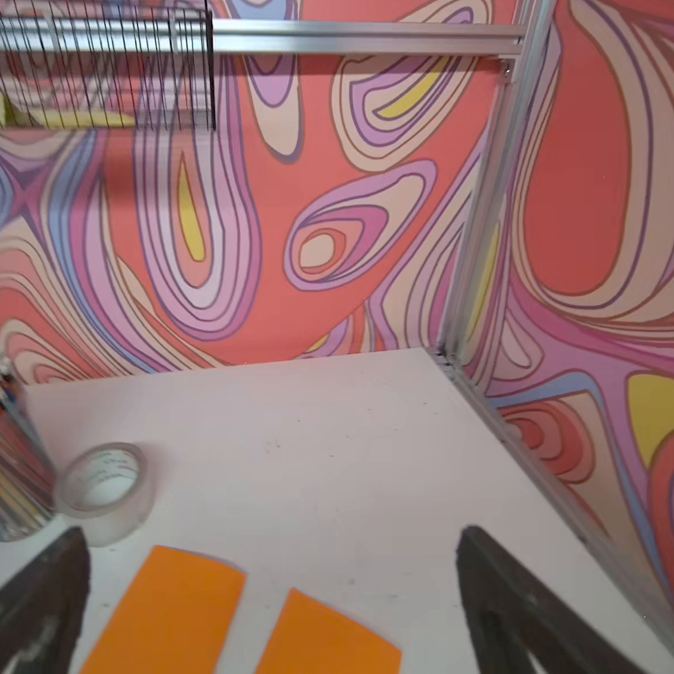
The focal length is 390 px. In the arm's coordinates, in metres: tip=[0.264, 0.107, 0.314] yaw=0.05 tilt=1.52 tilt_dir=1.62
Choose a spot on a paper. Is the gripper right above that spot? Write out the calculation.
Paper: pixel (167, 629)
Where the gripper would land: below the image
Gap right in the image ≈ -0.107 m
Gap up in the image ≈ 0.122 m
Image right, in the arm's axes = (cos(yaw), sin(yaw)) = (cos(0.05), sin(0.05)) = (0.999, 0.050)
Image up, in the arm's axes = (-sin(yaw), cos(yaw)) = (-0.050, 0.999)
Move = gap right · image right + gap up · image up = -0.107 · (0.999, 0.050) + 0.122 · (-0.050, 0.999) = (-0.113, 0.117) m
Target = tip + move = (0.264, 0.107) + (-0.113, 0.117) = (0.151, 0.224) m
Length of the move = √((-0.113)² + 0.117²) = 0.163 m
Lined up (within 0.02 m)? 0.163 ≥ 0.02, so no
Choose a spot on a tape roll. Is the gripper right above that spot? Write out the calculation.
Tape roll: pixel (105, 485)
Where the gripper would land: below the image
Gap right in the image ≈ -0.216 m
Gap up in the image ≈ 0.260 m
Image right, in the arm's axes = (cos(yaw), sin(yaw)) = (cos(0.05), sin(0.05)) = (0.999, 0.050)
Image up, in the arm's axes = (-sin(yaw), cos(yaw)) = (-0.050, 0.999)
Move = gap right · image right + gap up · image up = -0.216 · (0.999, 0.050) + 0.260 · (-0.050, 0.999) = (-0.229, 0.249) m
Target = tip + move = (0.264, 0.107) + (-0.229, 0.249) = (0.035, 0.356) m
Length of the move = √((-0.229)² + 0.249²) = 0.338 m
Lined up (within 0.02 m)? 0.338 ≥ 0.02, so no
